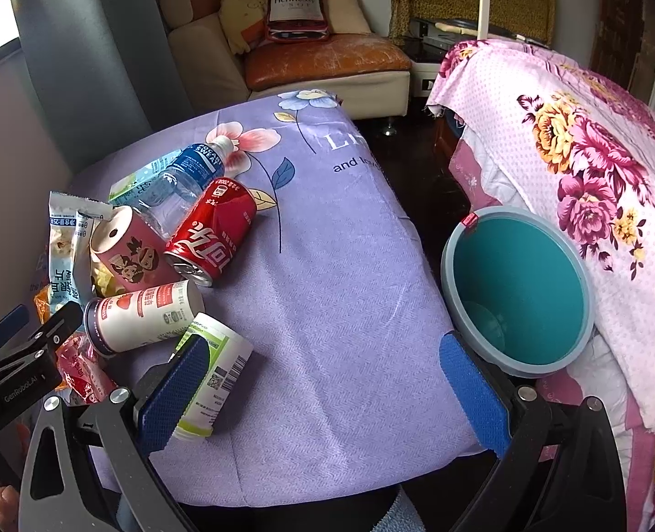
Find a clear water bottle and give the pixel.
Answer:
[183, 182]

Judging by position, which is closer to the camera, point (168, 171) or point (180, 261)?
point (180, 261)

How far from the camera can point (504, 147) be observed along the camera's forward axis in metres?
0.445

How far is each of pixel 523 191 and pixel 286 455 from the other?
0.559 meters

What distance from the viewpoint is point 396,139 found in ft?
3.867

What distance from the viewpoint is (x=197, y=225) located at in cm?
21.6

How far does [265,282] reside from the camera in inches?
9.60

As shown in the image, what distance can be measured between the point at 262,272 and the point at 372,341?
0.115 meters

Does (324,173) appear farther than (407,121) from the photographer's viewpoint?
No

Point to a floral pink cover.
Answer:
[603, 168]

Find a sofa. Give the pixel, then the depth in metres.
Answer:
[320, 63], 0.817 metres

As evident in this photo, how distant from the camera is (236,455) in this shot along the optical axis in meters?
0.166

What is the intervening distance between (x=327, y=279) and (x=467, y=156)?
589 mm

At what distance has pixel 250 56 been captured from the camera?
3.007 feet

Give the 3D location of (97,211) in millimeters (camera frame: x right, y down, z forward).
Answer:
(-207, -47, 187)

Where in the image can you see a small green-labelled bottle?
(220,373)

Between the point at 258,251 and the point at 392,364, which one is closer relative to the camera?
the point at 392,364

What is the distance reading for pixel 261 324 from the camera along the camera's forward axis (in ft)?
0.736

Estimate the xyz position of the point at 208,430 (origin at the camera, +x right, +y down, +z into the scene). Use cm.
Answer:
(-8.3, 11.6, 15.8)

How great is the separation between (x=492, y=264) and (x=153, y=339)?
46.7 cm

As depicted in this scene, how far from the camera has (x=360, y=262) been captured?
0.249 m

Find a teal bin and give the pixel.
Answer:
[520, 292]
